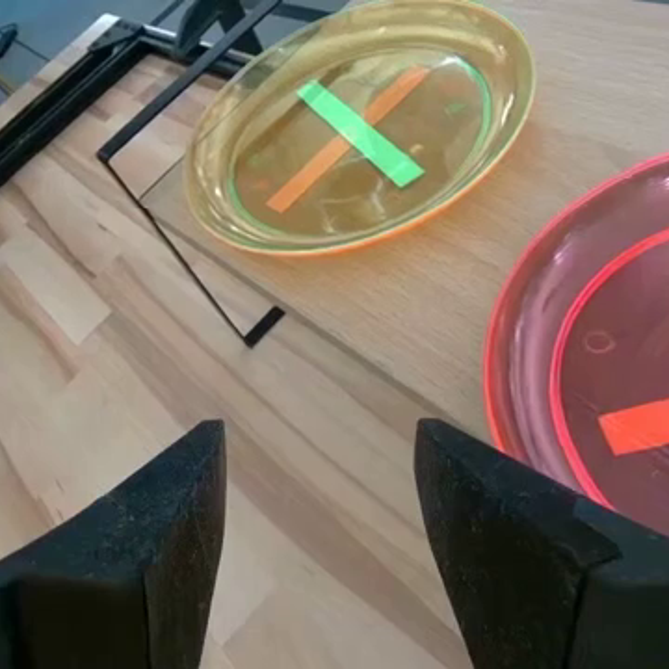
TCP line-up move for the plate seen at (363, 121): 3 cm right; 5 cm up
the plate seen at (363, 121) distance to camera: 27 cm
